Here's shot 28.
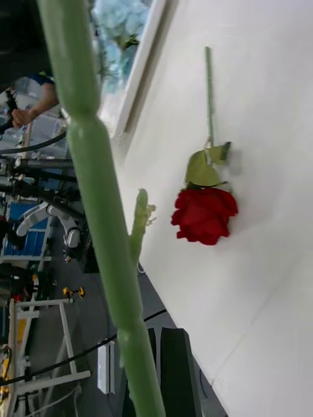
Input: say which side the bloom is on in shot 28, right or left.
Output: Right.
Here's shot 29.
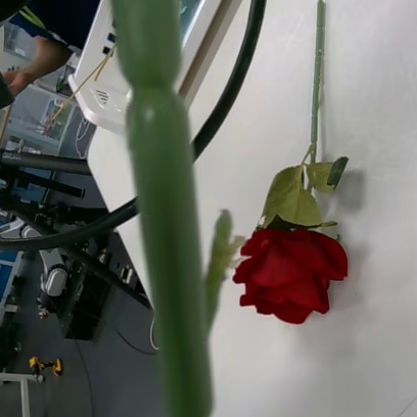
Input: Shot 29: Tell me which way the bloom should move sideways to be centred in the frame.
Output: Left.
